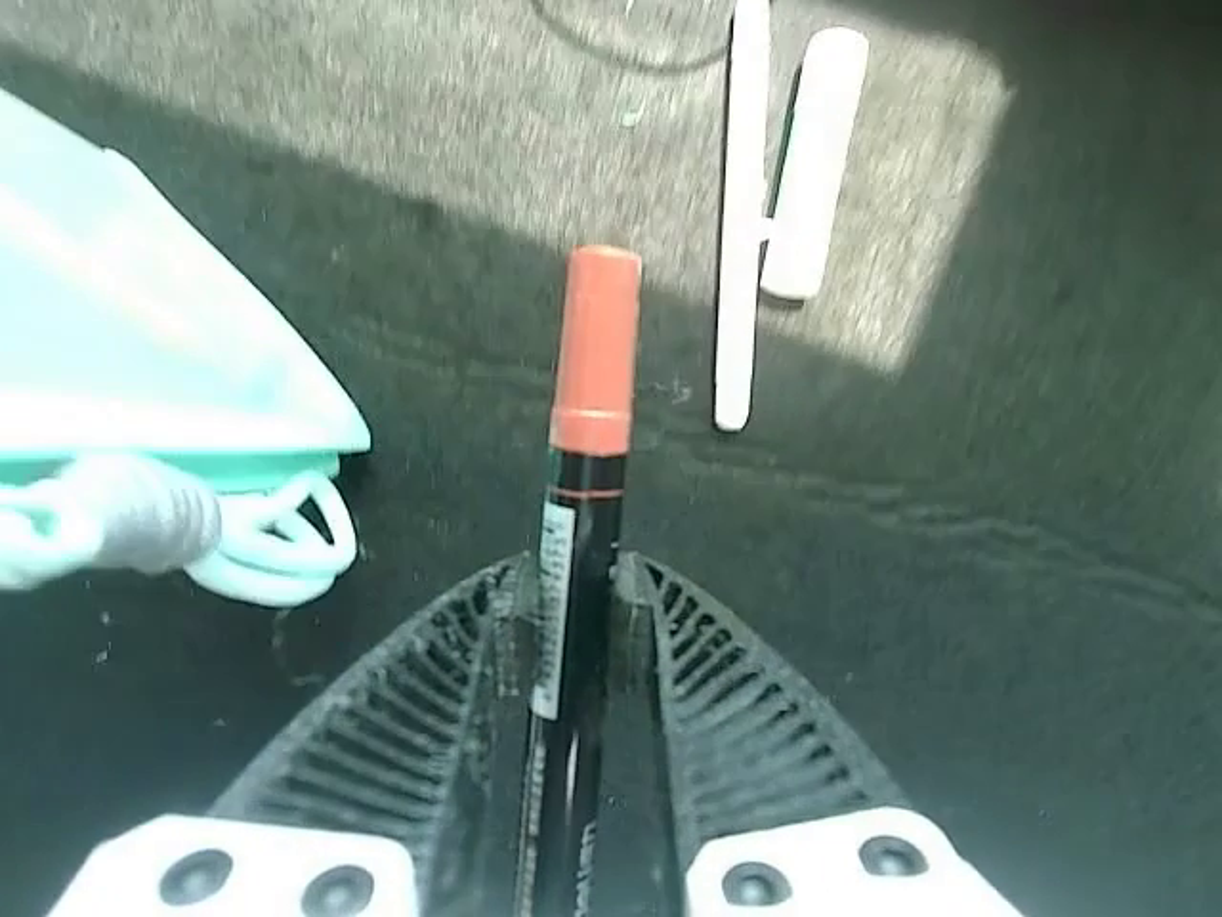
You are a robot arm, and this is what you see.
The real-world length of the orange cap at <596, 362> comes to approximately 3.3 centimetres.
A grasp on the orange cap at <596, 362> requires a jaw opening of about 1.2 centimetres.
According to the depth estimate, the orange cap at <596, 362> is 13.6 centimetres from the camera.
